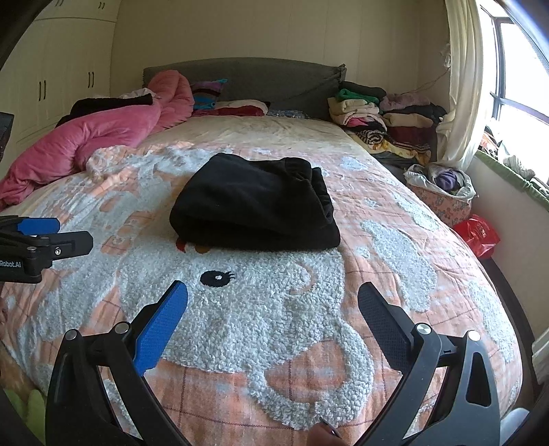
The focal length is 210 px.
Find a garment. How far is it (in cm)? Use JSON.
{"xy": [239, 203], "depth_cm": 22.3}
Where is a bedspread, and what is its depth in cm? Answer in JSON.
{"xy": [275, 349], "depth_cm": 14.6}
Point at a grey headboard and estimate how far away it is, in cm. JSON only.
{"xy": [288, 84], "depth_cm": 166.1}
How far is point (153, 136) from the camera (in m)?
0.853
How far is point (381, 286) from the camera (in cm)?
19.9
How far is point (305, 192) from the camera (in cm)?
23.6
